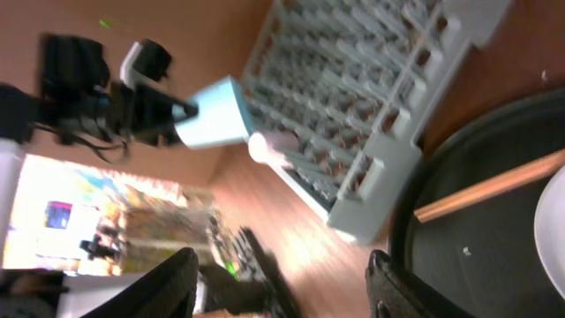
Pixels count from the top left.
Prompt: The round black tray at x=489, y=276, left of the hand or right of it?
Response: Right

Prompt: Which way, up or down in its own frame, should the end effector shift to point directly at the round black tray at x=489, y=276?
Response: Down

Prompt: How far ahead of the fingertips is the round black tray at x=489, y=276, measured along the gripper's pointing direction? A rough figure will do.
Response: Roughly 15 centimeters

